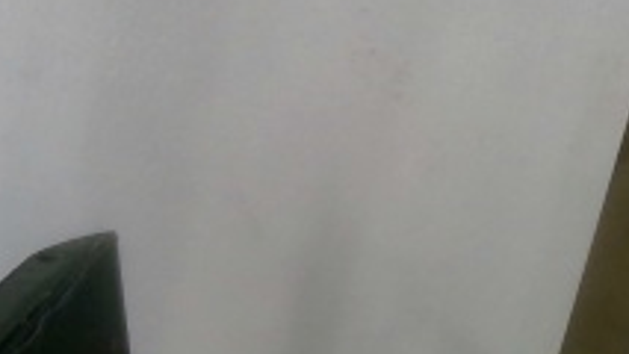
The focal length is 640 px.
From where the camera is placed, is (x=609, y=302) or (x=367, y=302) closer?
(x=367, y=302)

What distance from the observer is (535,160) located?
0.713 ft

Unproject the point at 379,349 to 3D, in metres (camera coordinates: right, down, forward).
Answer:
(0.023, 0.061, 0.224)

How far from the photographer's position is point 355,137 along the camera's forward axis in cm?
21.7

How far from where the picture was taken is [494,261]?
0.723 ft

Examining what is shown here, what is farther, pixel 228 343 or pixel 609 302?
pixel 609 302

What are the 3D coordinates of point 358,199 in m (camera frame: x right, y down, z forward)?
(0.015, 0.008, 0.219)

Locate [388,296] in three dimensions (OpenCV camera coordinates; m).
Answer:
(0.026, 0.042, 0.222)

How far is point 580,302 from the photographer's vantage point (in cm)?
33.6

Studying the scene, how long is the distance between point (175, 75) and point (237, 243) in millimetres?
60

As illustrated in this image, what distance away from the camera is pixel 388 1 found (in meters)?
0.212

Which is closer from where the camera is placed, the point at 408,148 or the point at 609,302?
the point at 408,148

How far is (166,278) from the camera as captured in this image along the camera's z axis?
0.222 m

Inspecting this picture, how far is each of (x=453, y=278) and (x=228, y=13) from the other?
0.384 feet

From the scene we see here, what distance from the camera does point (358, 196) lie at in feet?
0.717

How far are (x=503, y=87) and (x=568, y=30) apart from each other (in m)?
0.027

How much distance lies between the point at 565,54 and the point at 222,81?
0.371ft

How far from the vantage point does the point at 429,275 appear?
22.1 cm

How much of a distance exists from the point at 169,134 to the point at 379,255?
0.082 m

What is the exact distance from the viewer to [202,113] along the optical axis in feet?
0.709
